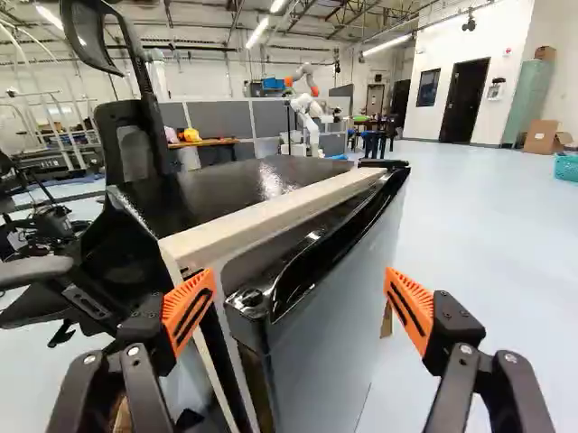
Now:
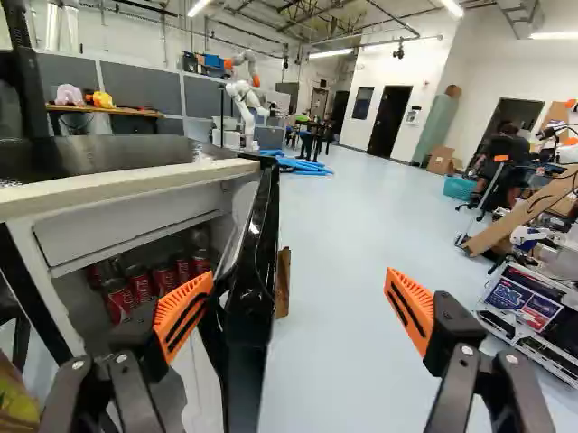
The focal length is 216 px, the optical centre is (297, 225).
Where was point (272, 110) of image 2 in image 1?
[336, 116]
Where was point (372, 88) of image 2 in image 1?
[438, 70]
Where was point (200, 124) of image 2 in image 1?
[269, 143]
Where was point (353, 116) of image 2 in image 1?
[418, 105]
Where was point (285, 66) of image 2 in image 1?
[337, 70]
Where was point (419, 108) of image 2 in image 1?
[503, 80]
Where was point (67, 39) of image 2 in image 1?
[157, 89]
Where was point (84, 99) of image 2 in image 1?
[177, 137]
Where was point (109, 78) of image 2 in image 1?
[194, 115]
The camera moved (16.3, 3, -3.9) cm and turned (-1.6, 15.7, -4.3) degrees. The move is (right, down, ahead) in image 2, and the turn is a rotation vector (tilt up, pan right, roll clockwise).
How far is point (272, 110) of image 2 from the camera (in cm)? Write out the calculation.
Same point in image 1: (336, 116)
Lens distortion: small
With the camera's turn undone = (336, 116) rotated by (1.6, -15.7, 4.3) degrees = (285, 111)
Shift in x = 285 − 272 = 13 px
Pixels from centre = 285 − 297 = -12 px
Depth = (focal length × move right − pixels from centre × move ahead) / shift = (216 × 16.3 − (-12) × (-3.9)) / 13 = (3520.8 − 46.8) / 13 = 3474 / 13 = 267.2 cm
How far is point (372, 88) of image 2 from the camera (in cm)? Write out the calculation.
Same point in image 1: (438, 70)
Lens distortion: small
With the camera's turn undone = (438, 70) rotated by (1.6, -15.7, 4.3) degrees = (376, 89)
Shift in x = 376 − 372 = 4 px, too small to triangulate
Estimated depth ≈ 663.6 cm
